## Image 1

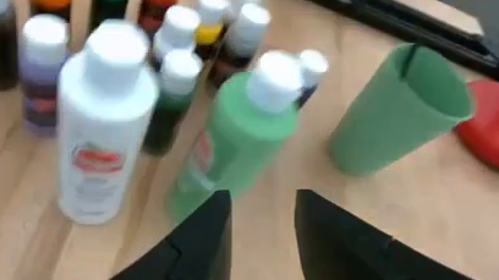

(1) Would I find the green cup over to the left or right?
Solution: Right
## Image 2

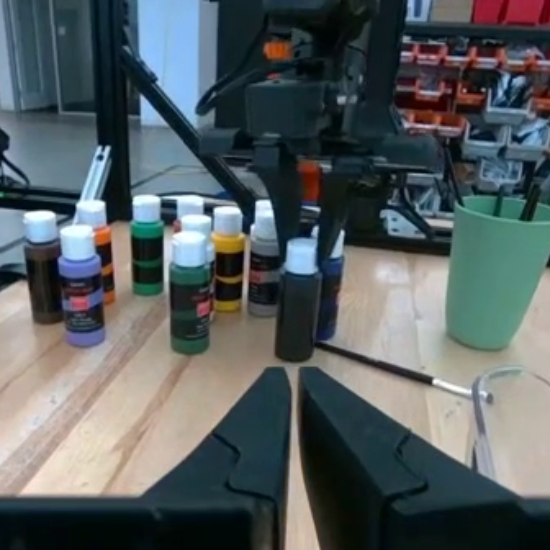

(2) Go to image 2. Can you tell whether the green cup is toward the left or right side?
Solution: Right
